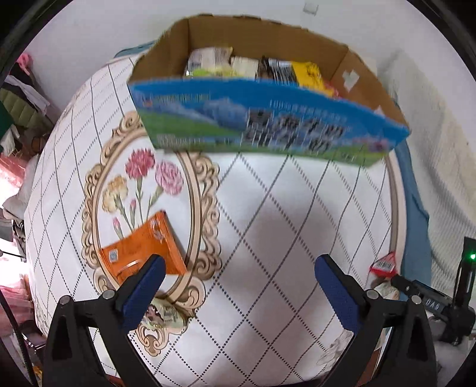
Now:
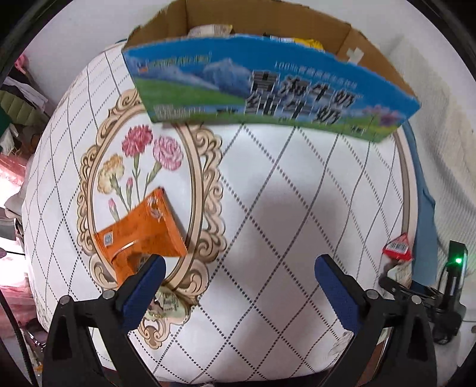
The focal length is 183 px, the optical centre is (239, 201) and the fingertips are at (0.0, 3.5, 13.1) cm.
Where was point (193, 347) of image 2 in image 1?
[190, 355]
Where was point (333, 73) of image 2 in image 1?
[324, 109]
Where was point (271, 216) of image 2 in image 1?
[263, 240]
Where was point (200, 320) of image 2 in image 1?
[197, 331]
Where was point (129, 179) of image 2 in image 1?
[133, 201]
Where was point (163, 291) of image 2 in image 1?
[163, 304]
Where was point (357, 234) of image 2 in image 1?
[344, 254]
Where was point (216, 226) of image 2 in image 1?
[213, 247]
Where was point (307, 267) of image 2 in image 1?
[295, 284]
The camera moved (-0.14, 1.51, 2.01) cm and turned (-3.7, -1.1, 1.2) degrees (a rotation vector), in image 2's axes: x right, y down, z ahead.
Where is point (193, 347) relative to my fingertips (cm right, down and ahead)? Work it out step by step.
Match in image 1: (190, 355)
Lens distortion: too large to triangulate
Estimated depth ≈ 17.3 cm
Right of the camera ≈ -5.9 cm
Down from the camera ≈ 18.5 cm
From the fingertips = (right, down, depth) − fingertips = (-5.9, 18.5, 17.3) − (0.0, 3.5, 13.1) = (-5.9, 15.0, 4.2) cm
Between the fingers? no
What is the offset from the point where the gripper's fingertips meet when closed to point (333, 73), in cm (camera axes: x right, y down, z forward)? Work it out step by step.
Match in image 1: (324, 109)
Lens distortion: too large to triangulate
Estimated depth ≈ 11.2 cm
Right of the camera ≈ 8.0 cm
Down from the camera ≈ -11.0 cm
From the fingertips = (right, down, depth) − fingertips = (8.0, -11.0, 11.2) − (0.0, 3.5, 13.1) = (8.0, -14.5, -1.9) cm
Between the fingers? no
